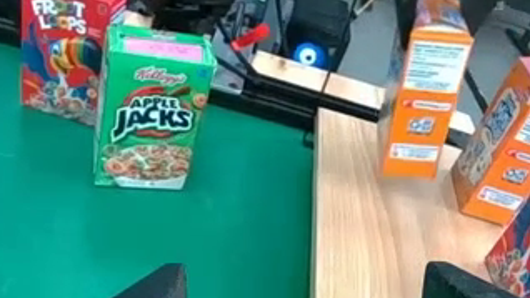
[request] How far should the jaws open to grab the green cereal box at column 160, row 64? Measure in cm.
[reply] 7.2
